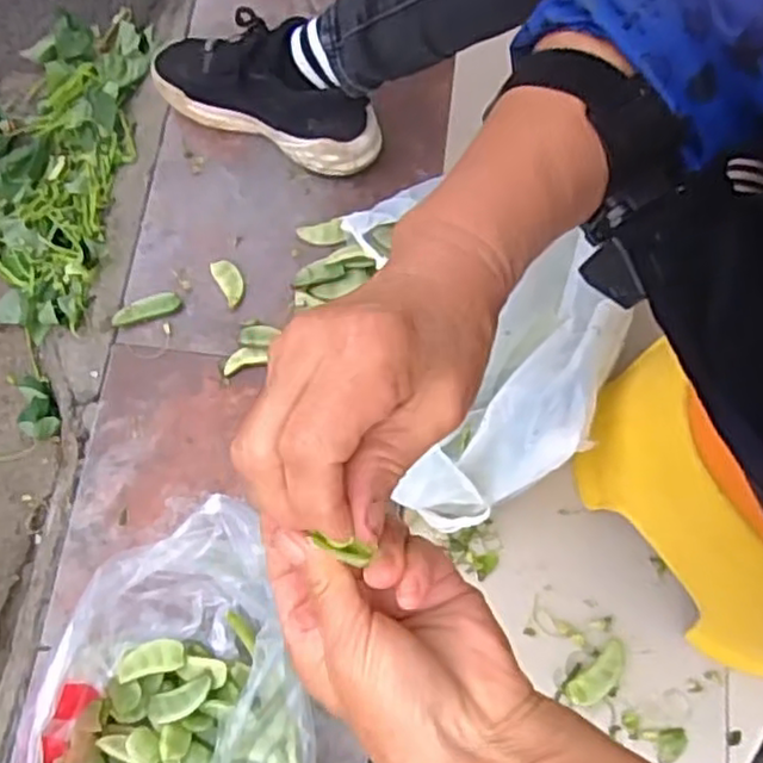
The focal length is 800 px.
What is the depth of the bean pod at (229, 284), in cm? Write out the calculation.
Edge pixels: (215, 261), (238, 305)
Actual size: about 5.1 cm
Size in pixels = sqrt((238 - 215)^2 + (305 - 261)^2) = 50 px
Depth = focal length * actual size / size in pixels = 800 * 5.1 / 50 = 81.6 cm
